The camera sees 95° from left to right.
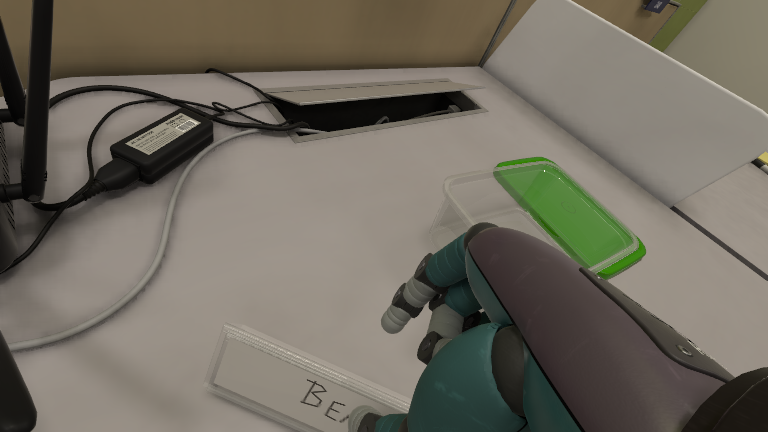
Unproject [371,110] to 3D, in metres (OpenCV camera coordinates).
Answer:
(-0.024, -0.199, 0.664)

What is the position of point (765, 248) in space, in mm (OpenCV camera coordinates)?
(735, 63, 679)

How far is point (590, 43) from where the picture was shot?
69.2cm

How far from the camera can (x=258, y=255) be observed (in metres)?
0.32

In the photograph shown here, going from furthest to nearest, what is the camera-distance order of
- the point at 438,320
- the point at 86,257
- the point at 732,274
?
the point at 732,274
the point at 86,257
the point at 438,320

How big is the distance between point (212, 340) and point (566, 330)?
0.25 m

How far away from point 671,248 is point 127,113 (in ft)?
2.56

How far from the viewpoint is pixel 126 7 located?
0.39 meters

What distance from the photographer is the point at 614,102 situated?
27.10 inches

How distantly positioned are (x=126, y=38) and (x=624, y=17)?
4.849ft

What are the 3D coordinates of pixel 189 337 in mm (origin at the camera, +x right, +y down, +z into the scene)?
(-141, 88, 255)

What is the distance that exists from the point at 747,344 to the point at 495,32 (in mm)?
745

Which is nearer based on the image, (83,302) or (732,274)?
(83,302)

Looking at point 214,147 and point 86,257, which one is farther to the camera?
point 214,147

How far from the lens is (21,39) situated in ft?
1.19

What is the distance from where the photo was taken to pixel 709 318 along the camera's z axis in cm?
47.0

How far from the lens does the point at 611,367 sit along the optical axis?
69 millimetres

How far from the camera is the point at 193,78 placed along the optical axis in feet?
1.54

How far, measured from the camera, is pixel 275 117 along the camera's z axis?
0.47 m

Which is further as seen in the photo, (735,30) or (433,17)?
(735,30)

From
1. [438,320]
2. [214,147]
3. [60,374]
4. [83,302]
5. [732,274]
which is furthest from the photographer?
[732,274]

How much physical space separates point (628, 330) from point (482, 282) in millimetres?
42
